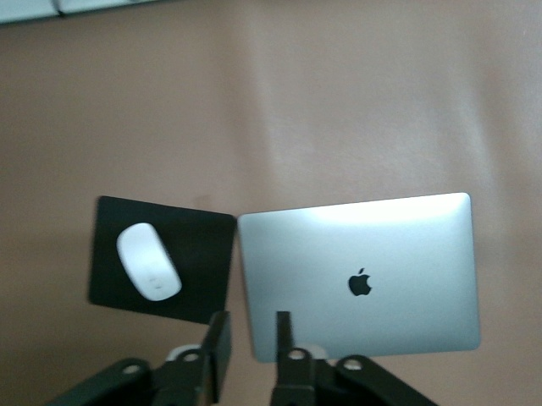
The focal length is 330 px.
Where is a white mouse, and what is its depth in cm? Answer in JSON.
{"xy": [148, 262], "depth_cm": 44.1}
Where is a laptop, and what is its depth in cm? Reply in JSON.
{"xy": [360, 275], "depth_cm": 43.5}
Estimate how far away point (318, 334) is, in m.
0.445
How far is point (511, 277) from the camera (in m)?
0.425
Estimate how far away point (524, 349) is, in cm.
42.9
